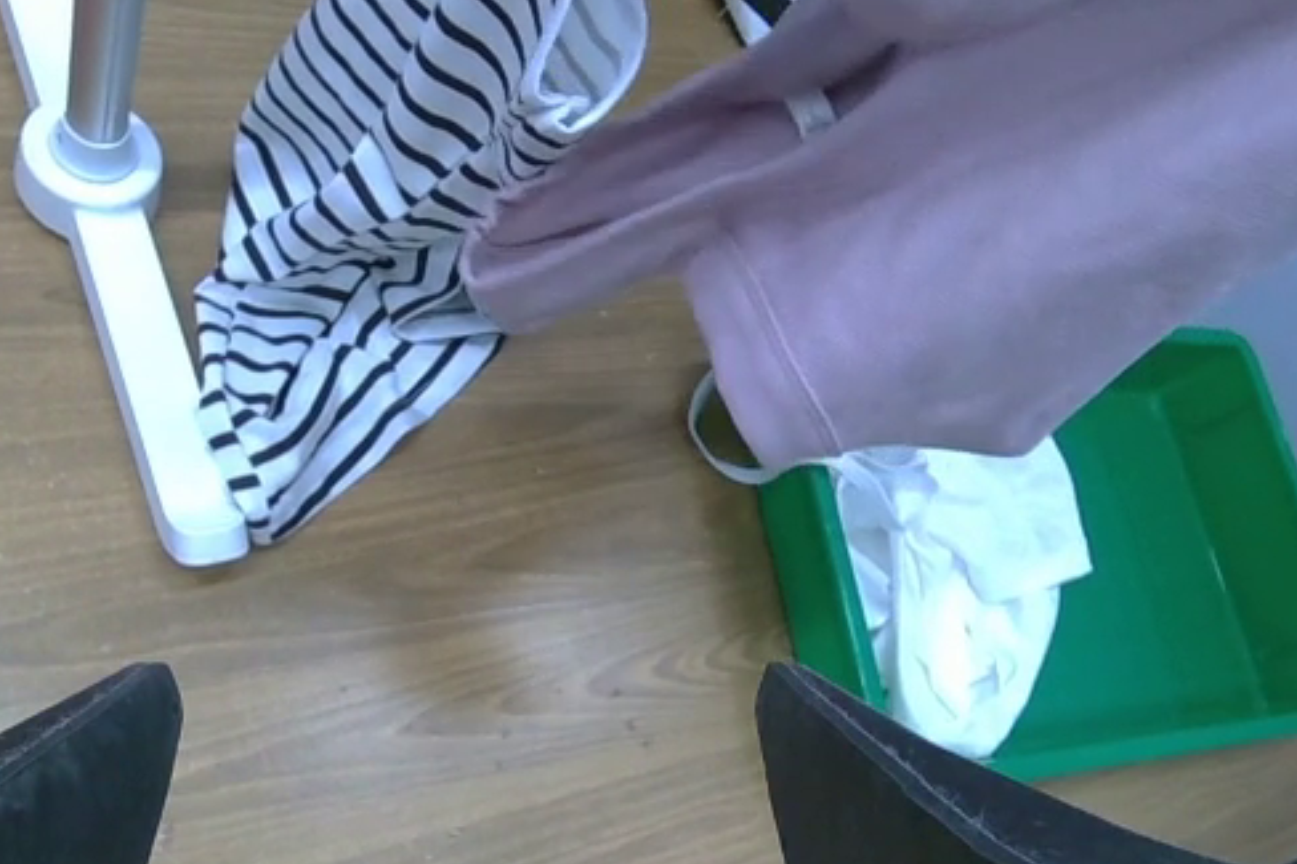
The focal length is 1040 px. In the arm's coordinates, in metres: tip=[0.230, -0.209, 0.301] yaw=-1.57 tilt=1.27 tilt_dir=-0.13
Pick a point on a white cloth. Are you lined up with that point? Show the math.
White cloth: pixel (469, 41)
Spot straight below the gripper: (210, 859)
Gap right in the image ≈ 0.029 m
Gap up in the image ≈ 0.224 m
Image right, in the arm's axes = (cos(yaw), sin(yaw)) = (cos(-1.57), sin(-1.57)) = (0.001, -1.000)
Image up, in the arm's axes = (-sin(yaw), cos(yaw)) = (1.000, 0.001)
Move = gap right × image right + gap up × image up = 0.029 × (0.001, -1.000) + 0.224 × (1.000, 0.001) = (0.224, -0.029) m
Goal = tip + move = (0.230, -0.209) + (0.224, -0.029) = (0.454, -0.238) m
Length of the move = √(0.224² + (-0.029)²) = 0.226 m
Lined up (within 0.02 m)? 0.226 ≥ 0.02, so no
